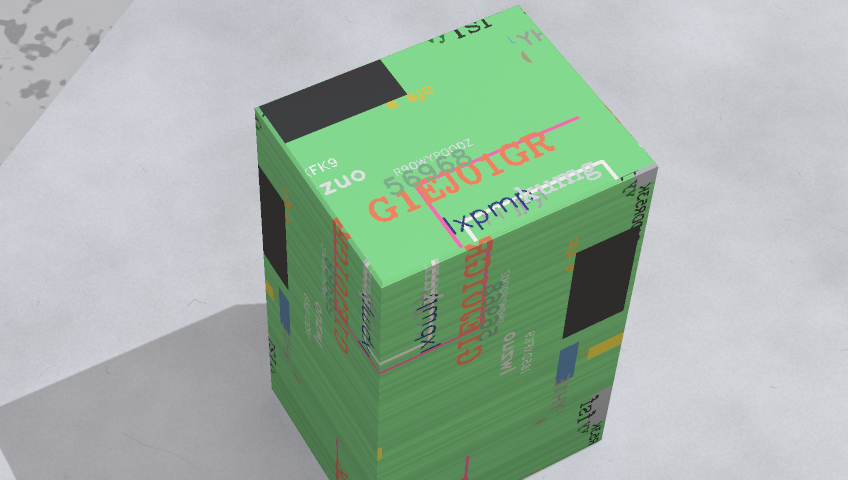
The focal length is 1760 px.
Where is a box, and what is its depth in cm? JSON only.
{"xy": [449, 257], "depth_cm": 39.1}
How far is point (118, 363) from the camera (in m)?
0.515
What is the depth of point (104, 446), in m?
0.497
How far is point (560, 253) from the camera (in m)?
0.415
